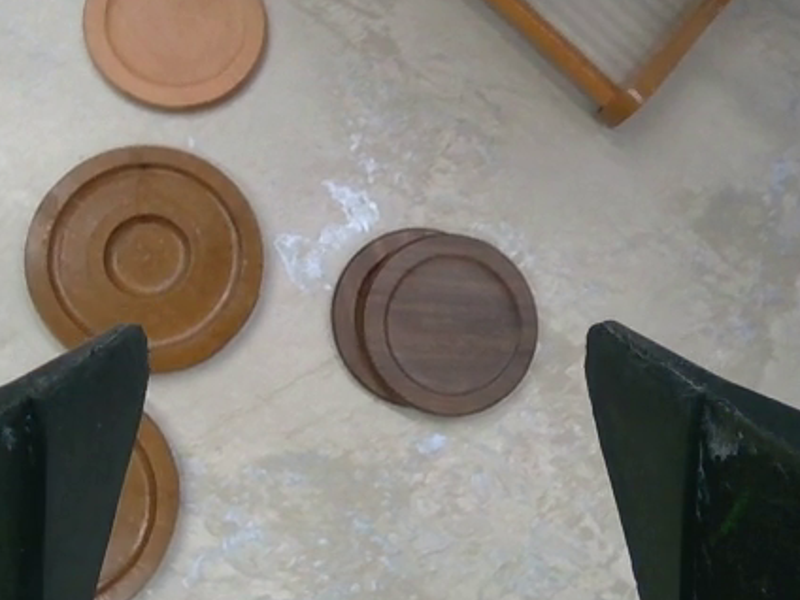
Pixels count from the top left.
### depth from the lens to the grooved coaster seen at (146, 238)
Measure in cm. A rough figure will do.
About 36 centimetres from the camera.

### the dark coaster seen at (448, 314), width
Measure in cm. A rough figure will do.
Approximately 9 centimetres.

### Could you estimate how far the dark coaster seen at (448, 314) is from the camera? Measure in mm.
Estimated at 369 millimetres.

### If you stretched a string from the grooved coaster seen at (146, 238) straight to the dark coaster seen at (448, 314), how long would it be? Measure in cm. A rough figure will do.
It's about 15 centimetres.

